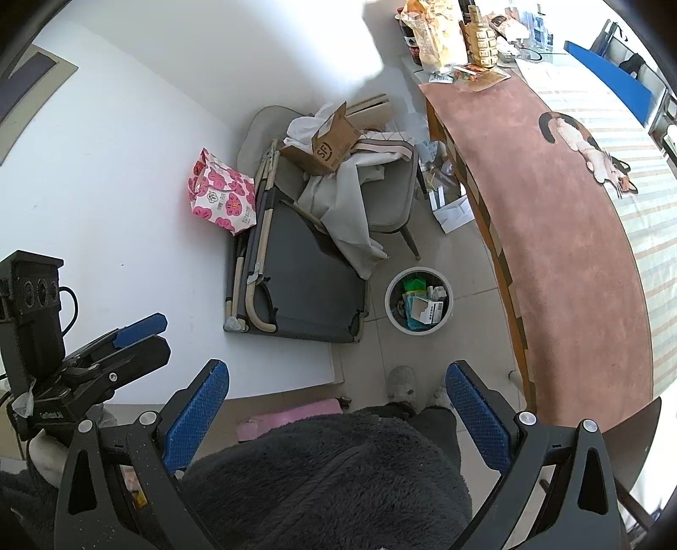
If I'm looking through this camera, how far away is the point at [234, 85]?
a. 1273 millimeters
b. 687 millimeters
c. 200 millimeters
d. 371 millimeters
b

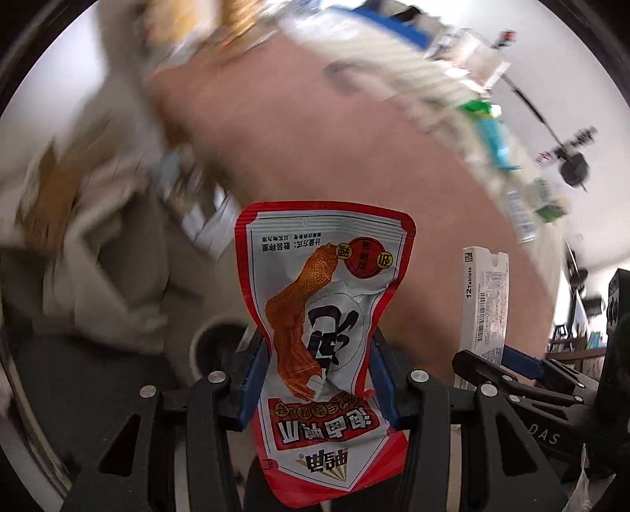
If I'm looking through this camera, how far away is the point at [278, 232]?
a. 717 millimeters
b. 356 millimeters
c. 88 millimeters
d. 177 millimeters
c

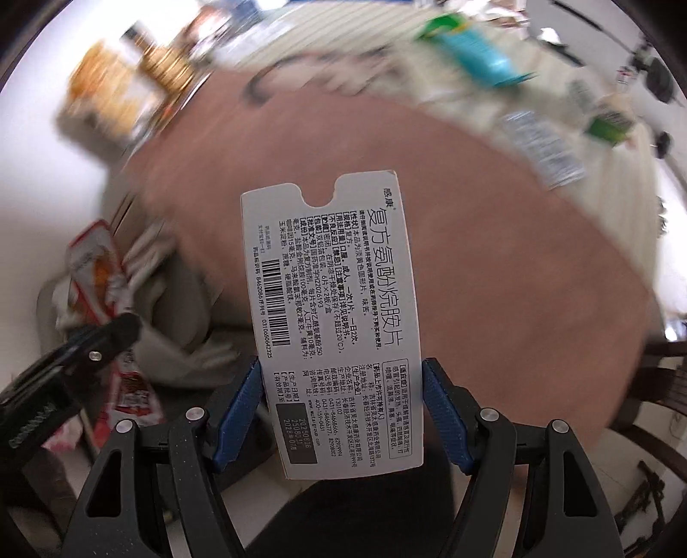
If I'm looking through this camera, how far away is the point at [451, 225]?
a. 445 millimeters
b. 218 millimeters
b

